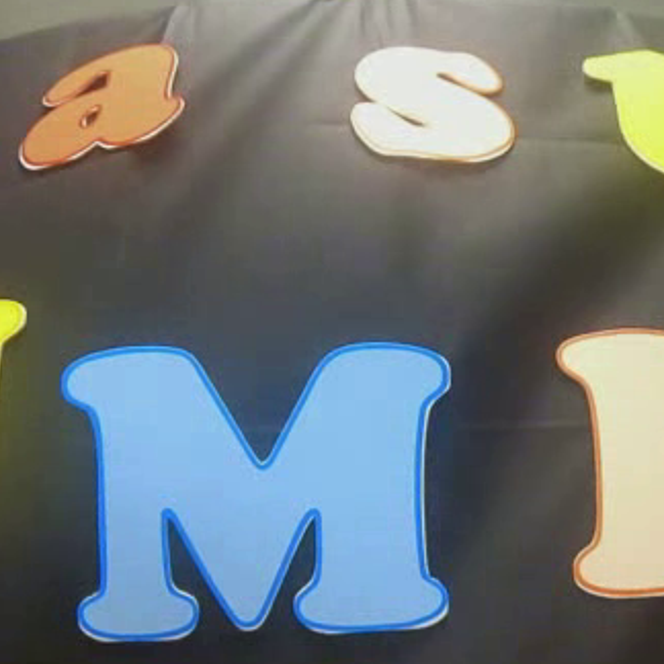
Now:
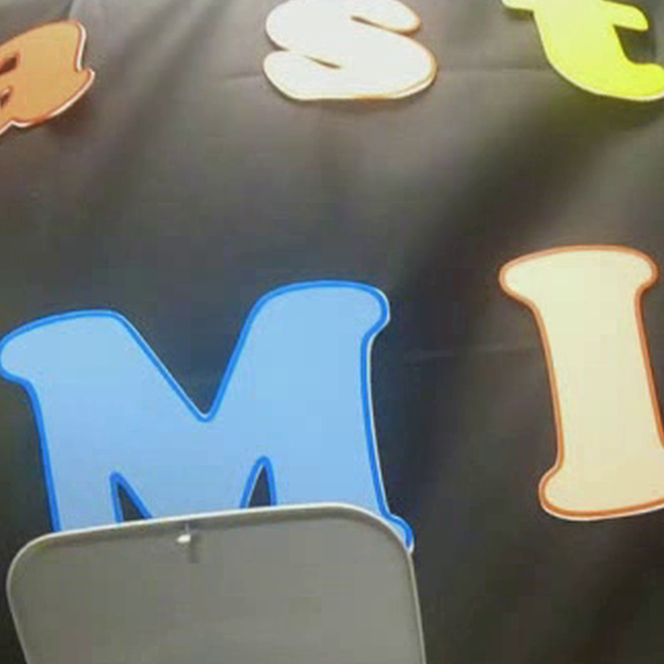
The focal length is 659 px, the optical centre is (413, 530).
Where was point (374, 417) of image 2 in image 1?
[423, 482]
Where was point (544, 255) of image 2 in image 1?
[601, 334]
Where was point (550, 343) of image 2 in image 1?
[598, 423]
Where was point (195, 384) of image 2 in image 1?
[256, 431]
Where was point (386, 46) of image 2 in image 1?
[469, 107]
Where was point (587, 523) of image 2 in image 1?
[616, 600]
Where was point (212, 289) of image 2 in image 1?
[280, 338]
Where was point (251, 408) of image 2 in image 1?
[307, 461]
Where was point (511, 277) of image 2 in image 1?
[568, 355]
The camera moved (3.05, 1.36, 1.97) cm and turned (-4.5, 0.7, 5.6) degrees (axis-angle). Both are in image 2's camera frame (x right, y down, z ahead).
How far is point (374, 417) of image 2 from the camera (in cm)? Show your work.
Same point in image 1: (423, 482)
Lens distortion: too large to triangulate
Depth by eye ≈ 55.2 cm
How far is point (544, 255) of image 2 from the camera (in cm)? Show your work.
Same point in image 1: (601, 334)
Lens distortion: too large to triangulate
Depth by eye ≈ 56.6 cm
